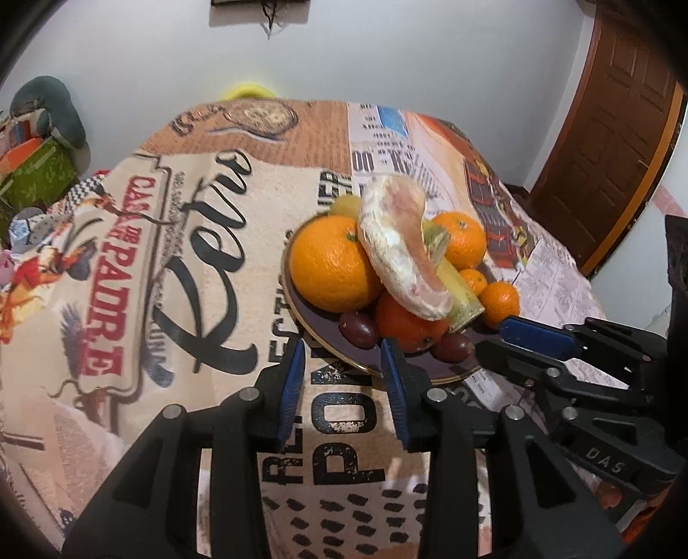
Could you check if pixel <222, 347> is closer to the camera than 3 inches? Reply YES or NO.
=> NO.
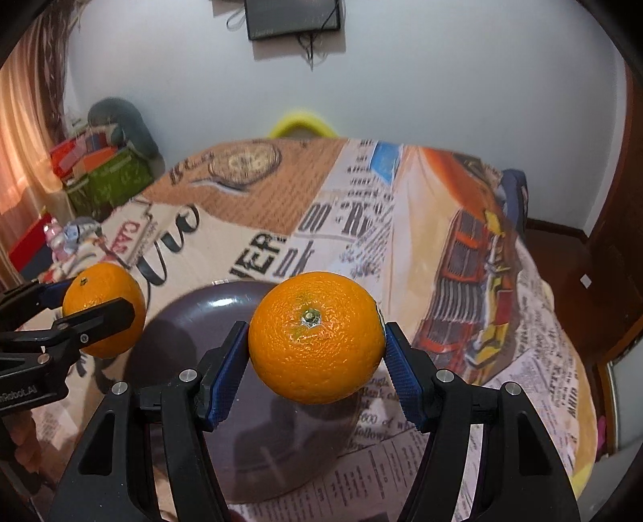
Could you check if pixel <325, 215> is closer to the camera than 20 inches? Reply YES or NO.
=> YES.
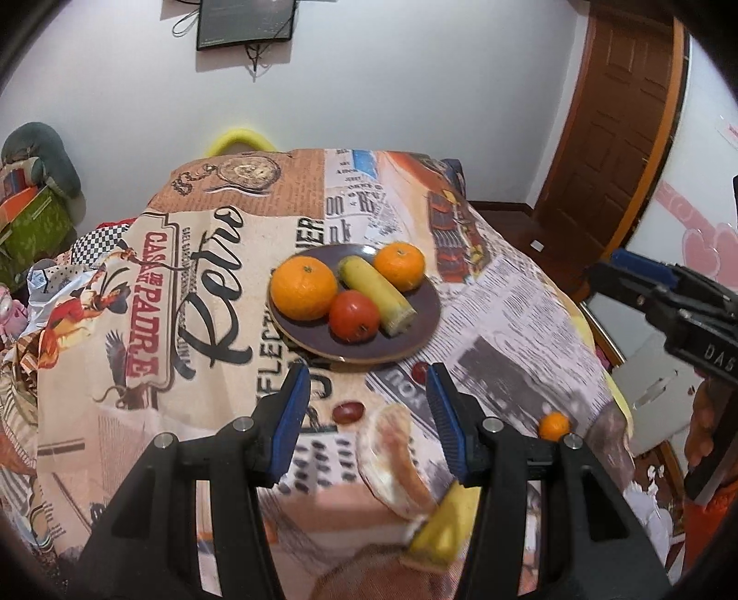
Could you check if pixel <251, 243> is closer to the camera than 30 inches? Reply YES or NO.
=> YES.
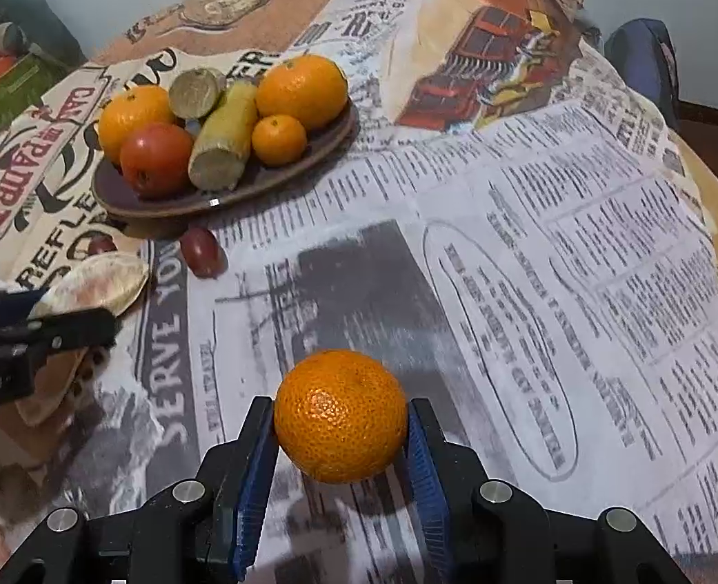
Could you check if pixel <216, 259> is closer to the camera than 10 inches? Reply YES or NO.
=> YES.
